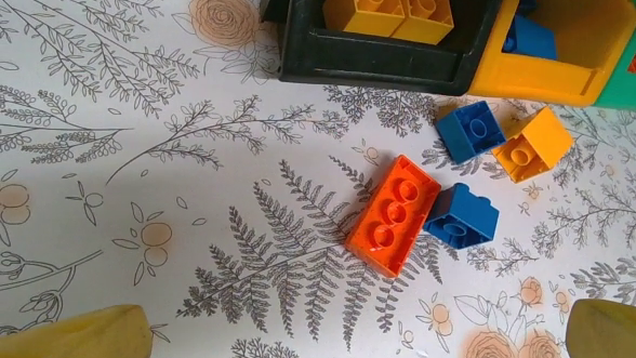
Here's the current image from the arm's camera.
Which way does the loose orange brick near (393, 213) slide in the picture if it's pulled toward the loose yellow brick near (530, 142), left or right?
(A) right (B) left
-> A
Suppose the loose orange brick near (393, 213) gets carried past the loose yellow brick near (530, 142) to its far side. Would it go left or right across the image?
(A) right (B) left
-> A
